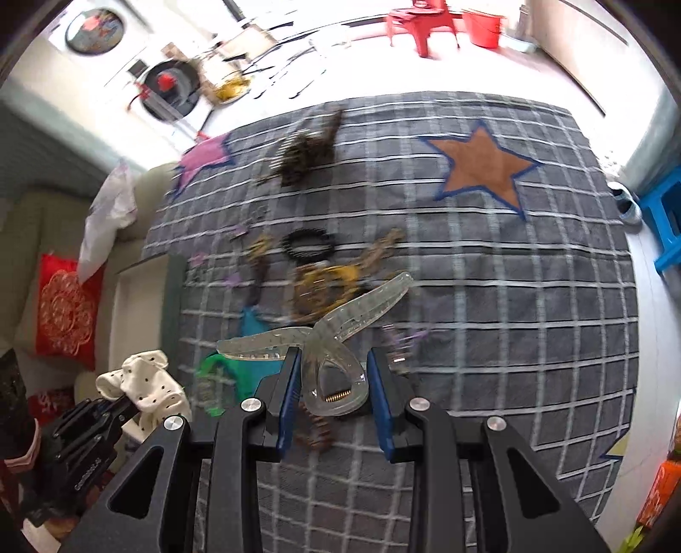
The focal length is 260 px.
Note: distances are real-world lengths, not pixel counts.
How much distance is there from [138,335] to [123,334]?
75mm

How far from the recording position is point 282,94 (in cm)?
135.9

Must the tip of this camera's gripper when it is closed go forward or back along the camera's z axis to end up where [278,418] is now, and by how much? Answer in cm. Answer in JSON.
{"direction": "back", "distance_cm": 6.0}

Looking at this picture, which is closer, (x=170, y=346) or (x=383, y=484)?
(x=383, y=484)

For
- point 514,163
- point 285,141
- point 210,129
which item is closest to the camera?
point 514,163

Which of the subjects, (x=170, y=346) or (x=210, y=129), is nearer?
(x=170, y=346)

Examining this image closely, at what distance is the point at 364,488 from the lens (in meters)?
0.199

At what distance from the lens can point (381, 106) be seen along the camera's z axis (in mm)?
314

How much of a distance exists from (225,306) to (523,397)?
0.339 m

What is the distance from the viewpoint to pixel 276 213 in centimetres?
31.5

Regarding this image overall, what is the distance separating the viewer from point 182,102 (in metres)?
1.345

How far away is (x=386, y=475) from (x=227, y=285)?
0.917 ft

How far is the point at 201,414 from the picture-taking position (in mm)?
278

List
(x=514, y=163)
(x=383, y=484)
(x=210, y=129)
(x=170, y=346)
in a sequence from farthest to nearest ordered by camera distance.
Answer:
1. (x=210, y=129)
2. (x=170, y=346)
3. (x=514, y=163)
4. (x=383, y=484)

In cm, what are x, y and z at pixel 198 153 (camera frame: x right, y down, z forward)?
(-28.2, -28.7, 44.2)

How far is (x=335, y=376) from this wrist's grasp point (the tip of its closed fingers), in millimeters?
119

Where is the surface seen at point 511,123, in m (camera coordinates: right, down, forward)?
(0.244, -0.229, 0.241)

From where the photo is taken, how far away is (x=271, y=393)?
0.273ft

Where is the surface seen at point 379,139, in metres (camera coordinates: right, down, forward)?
(0.060, -0.197, 0.298)

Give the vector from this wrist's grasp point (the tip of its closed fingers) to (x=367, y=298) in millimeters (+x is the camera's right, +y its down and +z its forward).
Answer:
(17, -32, 4)

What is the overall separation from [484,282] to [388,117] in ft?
0.856

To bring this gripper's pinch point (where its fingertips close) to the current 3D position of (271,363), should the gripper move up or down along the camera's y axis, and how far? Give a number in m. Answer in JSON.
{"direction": "down", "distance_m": 0.040}

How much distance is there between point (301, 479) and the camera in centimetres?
22.0

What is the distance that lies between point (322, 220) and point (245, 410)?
24.7 cm

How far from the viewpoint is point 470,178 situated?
0.800 ft

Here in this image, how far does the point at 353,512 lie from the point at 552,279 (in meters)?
0.306
